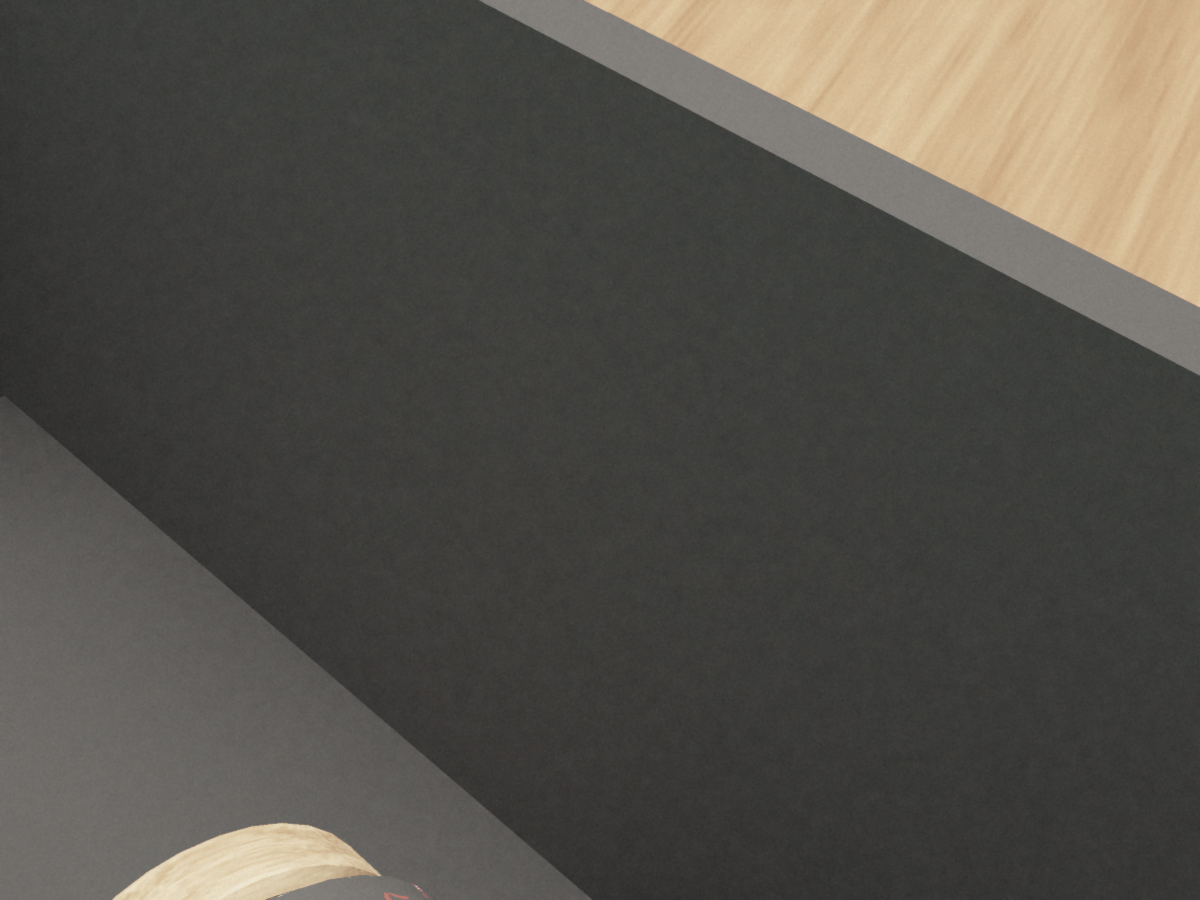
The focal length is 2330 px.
The surface at [989, 761] is how far from the camera?
=> The surface at [989, 761] sits about 305 millimeters away.
the surface at [49, 784] vs the surface at [732, 143], which is further away
=> Farther: the surface at [49, 784]
Looking at this photo, is the surface at [409, 316] farther from the camera than the surface at [110, 797]?
=> no
150 millimeters: is the surface at [218, 859] farther than that from the camera?
=> yes
